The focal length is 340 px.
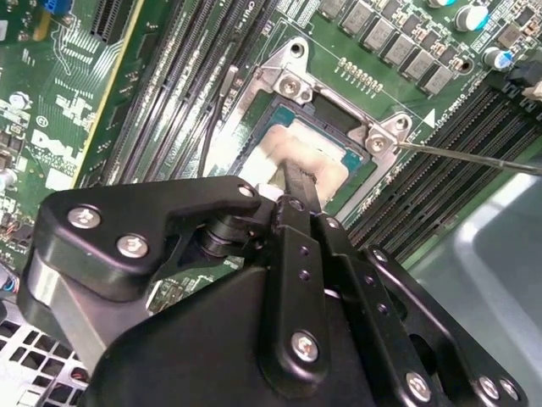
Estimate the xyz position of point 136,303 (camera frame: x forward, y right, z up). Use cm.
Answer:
(7.0, -2.8, -2.2)

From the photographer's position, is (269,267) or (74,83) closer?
(269,267)

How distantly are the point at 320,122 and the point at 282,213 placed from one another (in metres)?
0.054

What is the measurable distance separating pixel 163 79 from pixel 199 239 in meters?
0.074

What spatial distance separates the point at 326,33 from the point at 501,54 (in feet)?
0.222

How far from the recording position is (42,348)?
232 mm

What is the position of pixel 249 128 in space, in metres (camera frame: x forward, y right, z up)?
(0.152, -0.009, 0.033)

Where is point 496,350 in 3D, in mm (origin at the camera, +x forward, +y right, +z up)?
(131, 90, -59)

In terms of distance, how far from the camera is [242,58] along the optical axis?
13.8 centimetres

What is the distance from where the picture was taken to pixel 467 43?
13.3cm

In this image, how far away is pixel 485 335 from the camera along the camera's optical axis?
0.138 metres

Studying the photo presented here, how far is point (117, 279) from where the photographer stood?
6.5 cm

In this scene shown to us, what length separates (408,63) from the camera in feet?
0.435

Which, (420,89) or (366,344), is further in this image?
(420,89)

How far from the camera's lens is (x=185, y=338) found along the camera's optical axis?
0.204ft

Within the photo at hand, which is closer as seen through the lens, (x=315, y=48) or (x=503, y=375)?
(x=503, y=375)

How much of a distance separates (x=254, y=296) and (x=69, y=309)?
39 millimetres

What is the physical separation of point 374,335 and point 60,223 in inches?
2.83

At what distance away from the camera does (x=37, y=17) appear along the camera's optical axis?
12.1cm

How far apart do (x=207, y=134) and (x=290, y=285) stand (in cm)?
9.7

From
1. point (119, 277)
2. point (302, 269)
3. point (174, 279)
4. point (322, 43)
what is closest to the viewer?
point (119, 277)

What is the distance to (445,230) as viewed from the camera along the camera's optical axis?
0.176m

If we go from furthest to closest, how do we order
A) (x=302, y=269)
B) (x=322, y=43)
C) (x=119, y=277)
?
(x=322, y=43) > (x=302, y=269) > (x=119, y=277)
